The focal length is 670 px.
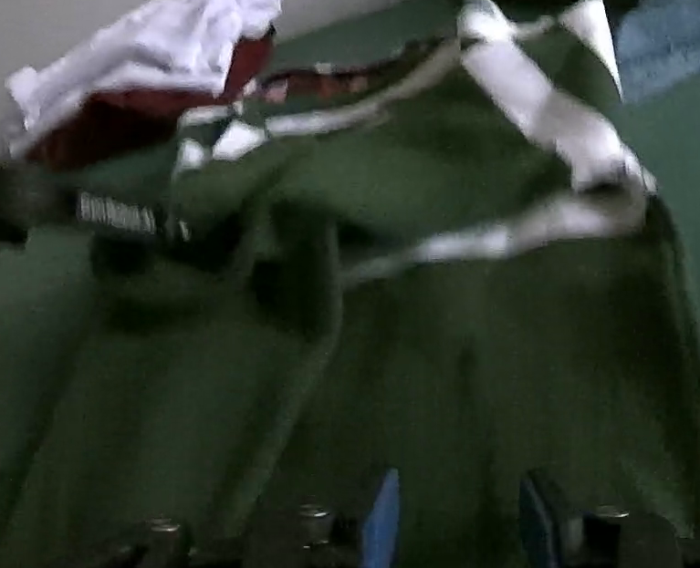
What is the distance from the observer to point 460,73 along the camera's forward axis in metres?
0.349

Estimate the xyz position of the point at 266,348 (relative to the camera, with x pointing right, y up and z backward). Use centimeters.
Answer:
(-3.2, -2.4, -25.7)

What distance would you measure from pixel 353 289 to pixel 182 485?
0.102 m

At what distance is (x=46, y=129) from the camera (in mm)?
565

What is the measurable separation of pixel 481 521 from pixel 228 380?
0.386 feet

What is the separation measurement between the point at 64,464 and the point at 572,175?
234mm

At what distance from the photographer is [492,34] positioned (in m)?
0.347

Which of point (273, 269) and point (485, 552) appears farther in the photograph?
point (273, 269)

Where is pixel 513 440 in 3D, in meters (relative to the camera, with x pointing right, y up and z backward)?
(0.045, -0.044, -0.182)

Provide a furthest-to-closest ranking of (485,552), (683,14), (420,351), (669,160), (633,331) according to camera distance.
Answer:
1. (683,14)
2. (669,160)
3. (420,351)
4. (633,331)
5. (485,552)

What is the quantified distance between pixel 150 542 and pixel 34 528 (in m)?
0.172

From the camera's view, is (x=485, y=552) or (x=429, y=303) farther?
(x=429, y=303)

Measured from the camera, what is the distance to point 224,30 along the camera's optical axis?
20.94 inches

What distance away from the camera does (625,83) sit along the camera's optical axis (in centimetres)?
32.3

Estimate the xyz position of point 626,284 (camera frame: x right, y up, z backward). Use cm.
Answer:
(9.2, 0.0, -21.3)

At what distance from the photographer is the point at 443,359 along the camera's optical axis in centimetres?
21.8

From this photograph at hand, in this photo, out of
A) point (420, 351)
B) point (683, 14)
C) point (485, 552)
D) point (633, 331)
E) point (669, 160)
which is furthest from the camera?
point (683, 14)

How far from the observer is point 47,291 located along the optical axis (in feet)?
1.310

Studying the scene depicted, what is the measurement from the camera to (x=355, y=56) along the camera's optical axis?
1.782 ft

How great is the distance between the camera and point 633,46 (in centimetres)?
33.3

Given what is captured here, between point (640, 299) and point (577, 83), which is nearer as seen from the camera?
point (640, 299)

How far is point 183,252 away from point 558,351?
0.169 metres

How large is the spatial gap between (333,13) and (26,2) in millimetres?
398
